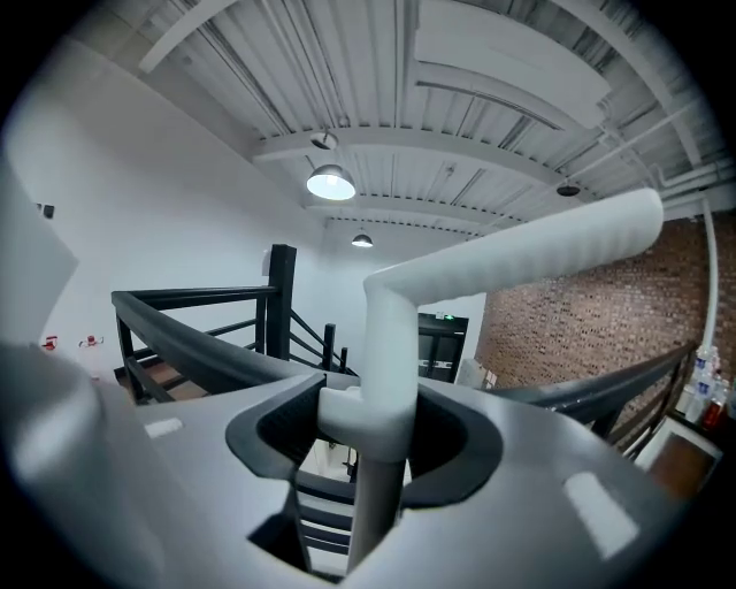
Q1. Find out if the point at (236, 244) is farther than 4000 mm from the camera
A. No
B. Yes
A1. A. No

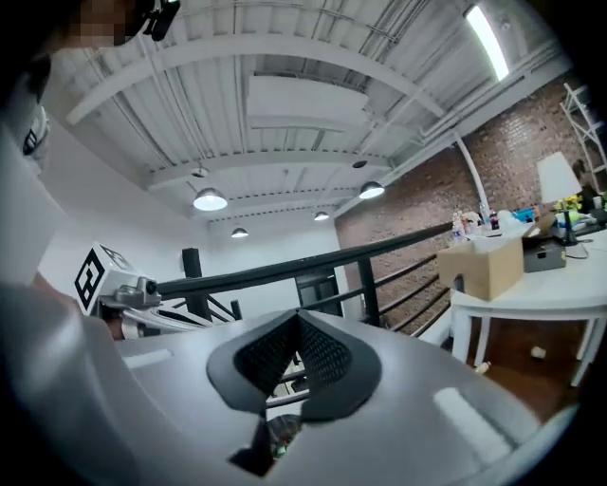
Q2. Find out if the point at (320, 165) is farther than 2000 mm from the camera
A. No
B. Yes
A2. B. Yes

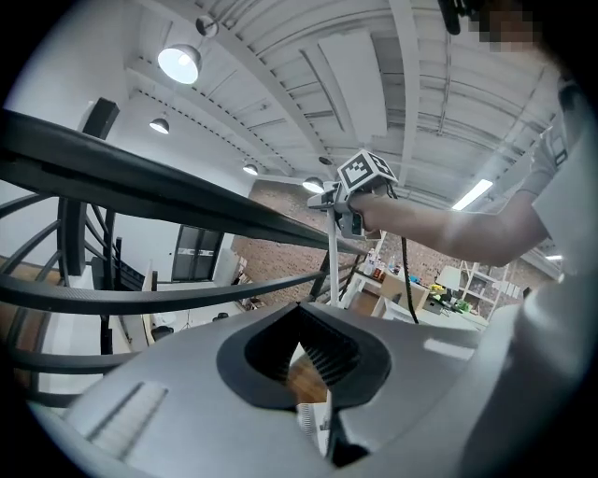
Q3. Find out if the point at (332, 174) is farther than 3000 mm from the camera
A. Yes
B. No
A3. A. Yes

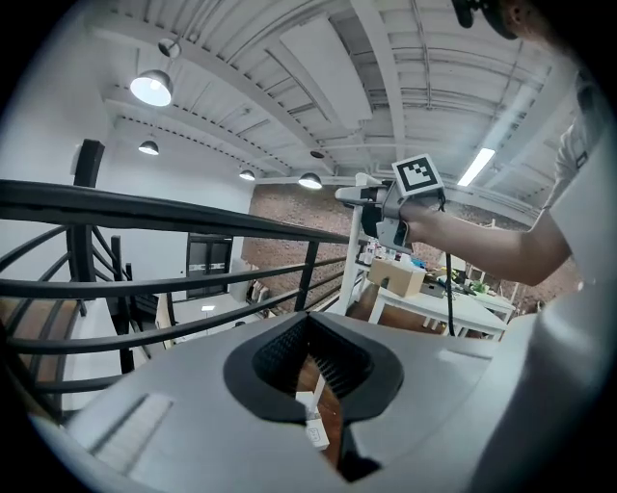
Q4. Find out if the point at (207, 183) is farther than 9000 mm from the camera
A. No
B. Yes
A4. A. No

